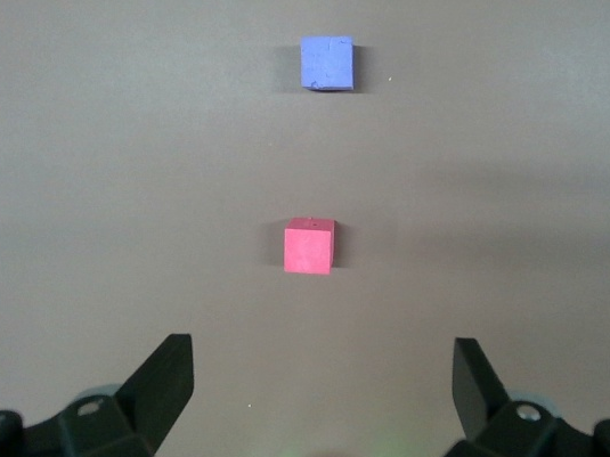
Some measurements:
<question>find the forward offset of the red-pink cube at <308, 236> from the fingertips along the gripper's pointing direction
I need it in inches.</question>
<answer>15.9</answer>
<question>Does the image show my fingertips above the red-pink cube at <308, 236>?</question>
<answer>no</answer>
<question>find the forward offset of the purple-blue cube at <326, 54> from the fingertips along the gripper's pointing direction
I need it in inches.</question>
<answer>15.2</answer>
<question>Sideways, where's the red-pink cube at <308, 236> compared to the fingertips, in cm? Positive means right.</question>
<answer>-4.6</answer>
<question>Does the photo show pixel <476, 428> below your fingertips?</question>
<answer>yes</answer>
